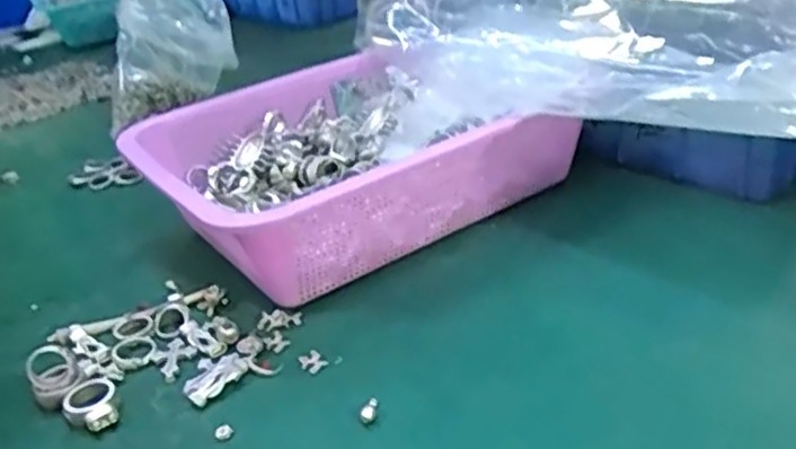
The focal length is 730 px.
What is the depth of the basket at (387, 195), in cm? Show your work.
Opposite edges: (203, 240), (573, 118)
True span ~ 27.9 cm
Apparent span = sqrt((573 - 203)**2 + (240 - 118)**2) = 390 px
Distance = focal length * true span / apparent span = 730 * 27.9 / 390 = 52.2 cm
